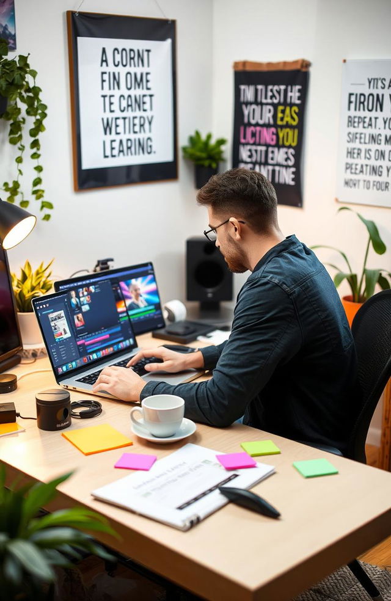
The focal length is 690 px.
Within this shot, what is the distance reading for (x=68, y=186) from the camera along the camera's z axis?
3.00 metres

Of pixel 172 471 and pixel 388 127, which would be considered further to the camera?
pixel 388 127

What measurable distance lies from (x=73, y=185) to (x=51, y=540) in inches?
80.8

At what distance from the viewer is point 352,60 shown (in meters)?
3.04

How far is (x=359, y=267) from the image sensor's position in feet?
10.6

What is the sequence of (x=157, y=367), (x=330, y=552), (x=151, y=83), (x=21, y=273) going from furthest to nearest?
(x=151, y=83), (x=21, y=273), (x=157, y=367), (x=330, y=552)

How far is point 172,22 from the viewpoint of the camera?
10.7 feet

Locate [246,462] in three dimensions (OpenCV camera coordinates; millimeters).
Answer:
(124, 395, 1684)

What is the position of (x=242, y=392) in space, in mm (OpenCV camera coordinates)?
(126, 245, 1839)

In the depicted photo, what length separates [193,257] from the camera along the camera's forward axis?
3.47 meters

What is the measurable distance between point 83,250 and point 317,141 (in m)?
1.21

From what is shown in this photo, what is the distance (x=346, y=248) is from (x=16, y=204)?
1.51m

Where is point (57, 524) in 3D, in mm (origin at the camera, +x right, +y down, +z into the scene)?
(-253, 410, 1264)

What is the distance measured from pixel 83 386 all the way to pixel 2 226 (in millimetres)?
569

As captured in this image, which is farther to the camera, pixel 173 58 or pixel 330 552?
pixel 173 58

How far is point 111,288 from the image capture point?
258cm

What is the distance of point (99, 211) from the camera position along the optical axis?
3156 millimetres

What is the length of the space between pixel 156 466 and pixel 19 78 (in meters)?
1.58

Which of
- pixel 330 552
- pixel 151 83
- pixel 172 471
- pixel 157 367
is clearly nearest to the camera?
pixel 330 552

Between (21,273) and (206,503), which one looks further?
(21,273)

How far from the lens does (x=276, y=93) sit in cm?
334

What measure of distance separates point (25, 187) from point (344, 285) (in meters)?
1.54

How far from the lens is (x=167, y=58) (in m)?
3.29
